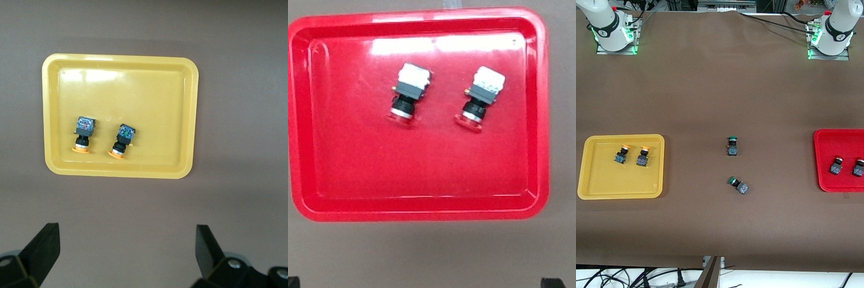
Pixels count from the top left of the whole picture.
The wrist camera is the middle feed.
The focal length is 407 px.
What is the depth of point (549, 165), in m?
0.505
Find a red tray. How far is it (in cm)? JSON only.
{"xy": [423, 171], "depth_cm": 54.1}
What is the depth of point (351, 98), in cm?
53.6
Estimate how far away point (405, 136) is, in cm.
53.8
